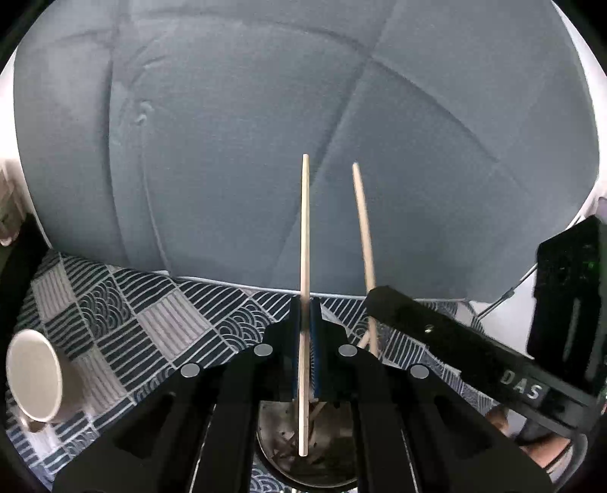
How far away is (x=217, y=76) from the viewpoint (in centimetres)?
12.8

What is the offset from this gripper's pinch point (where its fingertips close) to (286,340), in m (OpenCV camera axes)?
(-0.006, 0.001, -0.045)

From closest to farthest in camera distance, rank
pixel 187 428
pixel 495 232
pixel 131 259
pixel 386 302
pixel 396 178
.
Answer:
pixel 187 428 < pixel 386 302 < pixel 396 178 < pixel 131 259 < pixel 495 232

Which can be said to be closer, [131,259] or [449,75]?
[449,75]

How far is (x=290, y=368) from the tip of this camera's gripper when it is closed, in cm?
5.8

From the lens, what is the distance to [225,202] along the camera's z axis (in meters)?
0.22

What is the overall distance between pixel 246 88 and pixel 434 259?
1.149ft

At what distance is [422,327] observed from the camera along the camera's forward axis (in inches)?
3.98

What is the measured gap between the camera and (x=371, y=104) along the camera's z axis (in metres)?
0.16

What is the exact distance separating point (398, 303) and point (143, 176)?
23.4 cm

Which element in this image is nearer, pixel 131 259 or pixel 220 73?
pixel 220 73

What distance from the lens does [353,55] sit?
0.12 meters

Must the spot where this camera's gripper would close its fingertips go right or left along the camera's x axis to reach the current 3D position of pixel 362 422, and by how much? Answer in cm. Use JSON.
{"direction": "right", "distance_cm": 1.7}

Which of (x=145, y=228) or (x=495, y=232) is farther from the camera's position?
(x=495, y=232)

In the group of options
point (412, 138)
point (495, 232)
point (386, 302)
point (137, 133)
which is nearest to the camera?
point (386, 302)

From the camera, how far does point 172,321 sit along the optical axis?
257mm

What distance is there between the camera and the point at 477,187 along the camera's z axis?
22.9cm

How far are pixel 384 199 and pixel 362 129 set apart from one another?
0.09 meters

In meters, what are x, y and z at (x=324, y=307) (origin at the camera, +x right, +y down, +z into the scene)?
(0.034, 0.096, 0.364)

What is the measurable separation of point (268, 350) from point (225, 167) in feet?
0.54

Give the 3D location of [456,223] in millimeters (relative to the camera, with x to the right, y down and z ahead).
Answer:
(217, -33, 275)

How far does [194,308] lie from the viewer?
0.28m

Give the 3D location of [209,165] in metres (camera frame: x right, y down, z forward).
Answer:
(-0.081, -0.072, 0.184)

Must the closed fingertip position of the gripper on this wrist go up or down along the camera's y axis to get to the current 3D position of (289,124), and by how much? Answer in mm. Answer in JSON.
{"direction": "up", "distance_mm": 131}

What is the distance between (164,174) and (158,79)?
0.09 m

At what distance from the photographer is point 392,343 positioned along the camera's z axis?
36.4 centimetres

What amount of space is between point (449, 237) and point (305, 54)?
30.3cm
